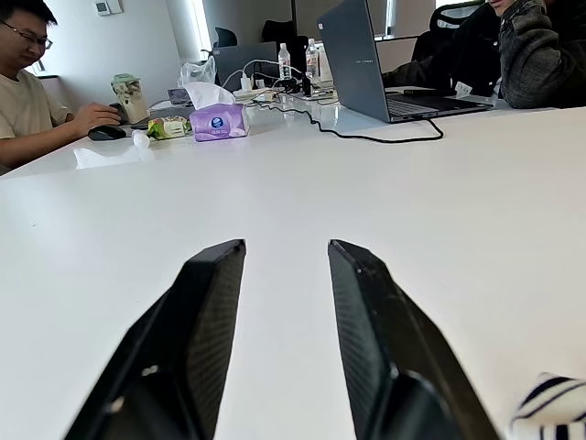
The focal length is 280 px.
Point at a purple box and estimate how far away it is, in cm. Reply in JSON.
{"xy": [218, 121], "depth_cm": 61.9}
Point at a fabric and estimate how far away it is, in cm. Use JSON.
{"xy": [552, 412], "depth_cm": 11.3}
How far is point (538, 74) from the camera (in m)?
0.553
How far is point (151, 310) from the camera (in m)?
0.063
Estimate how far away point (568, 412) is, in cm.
11.2
